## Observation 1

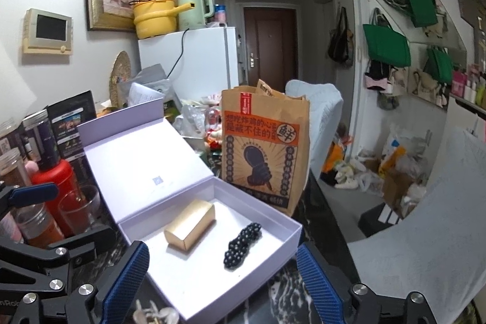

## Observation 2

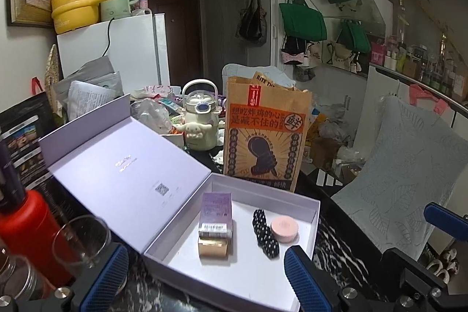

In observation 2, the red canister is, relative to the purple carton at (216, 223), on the left.
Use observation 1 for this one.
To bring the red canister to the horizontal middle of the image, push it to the right.
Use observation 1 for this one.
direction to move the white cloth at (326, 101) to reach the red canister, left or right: left
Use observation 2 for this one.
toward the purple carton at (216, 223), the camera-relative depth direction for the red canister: farther
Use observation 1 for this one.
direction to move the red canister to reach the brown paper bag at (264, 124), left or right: right
